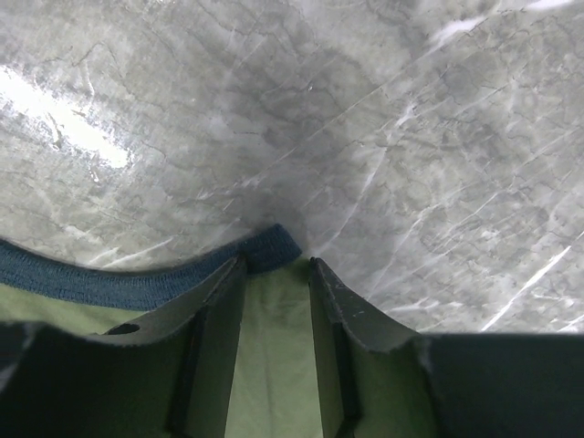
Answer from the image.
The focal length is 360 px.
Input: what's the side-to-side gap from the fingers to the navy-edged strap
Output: left 2.3 in
